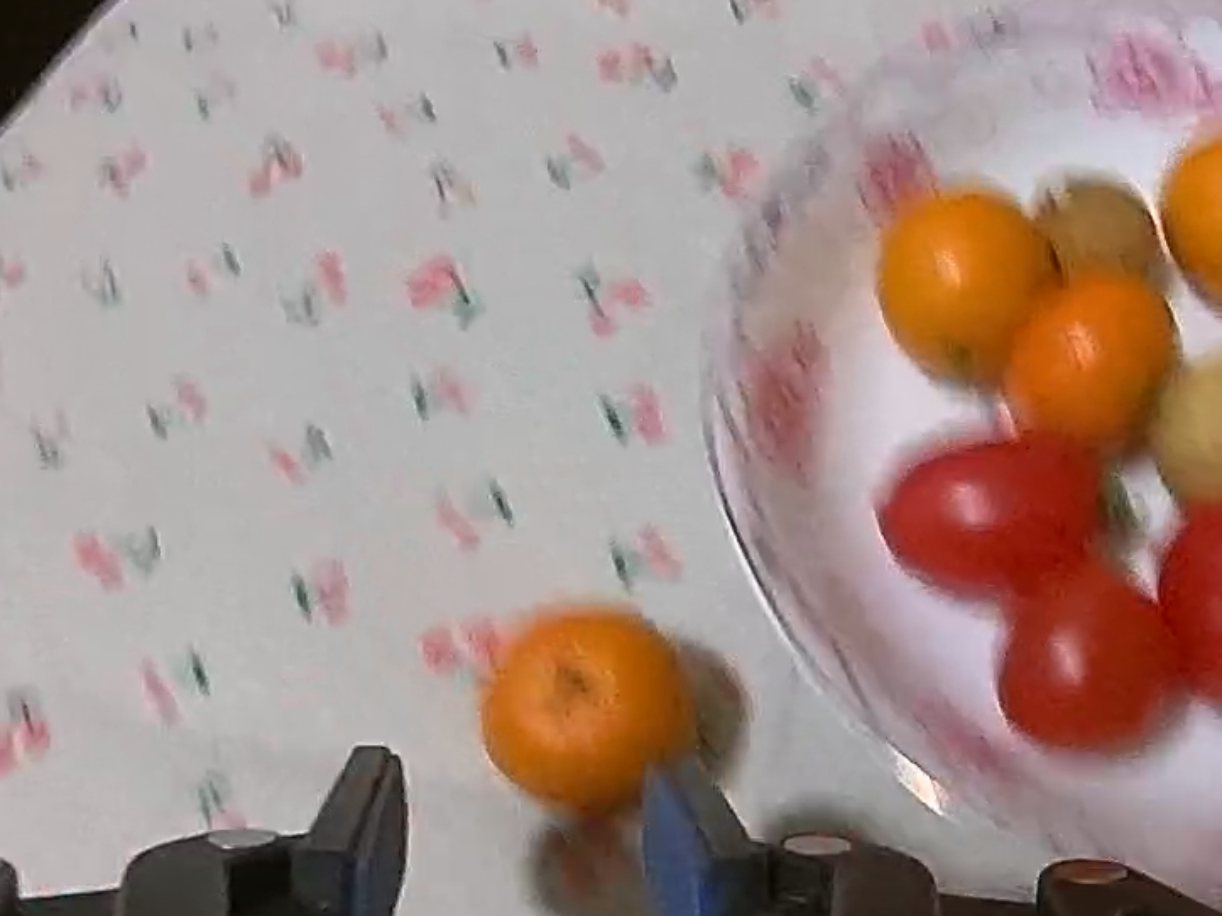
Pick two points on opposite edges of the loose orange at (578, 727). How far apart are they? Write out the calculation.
Physical size ≈ 3.3 cm
Edge pixels: (529, 798), (651, 623)
Size in the image = sqrt((651 - 529)^2 + (798 - 623)^2) = 213 px
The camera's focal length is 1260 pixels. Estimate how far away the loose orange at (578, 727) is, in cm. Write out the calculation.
Depth = focal length * physical size / size in the image = 1260 * 3.3 / 213 = 19.5 cm
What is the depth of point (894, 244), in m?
0.214
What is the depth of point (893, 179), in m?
0.233
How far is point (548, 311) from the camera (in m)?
0.265
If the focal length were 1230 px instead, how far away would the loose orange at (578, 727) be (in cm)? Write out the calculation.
Depth = focal length * physical size / size in the image = 1230 * 3.3 / 213 = 19.1 cm
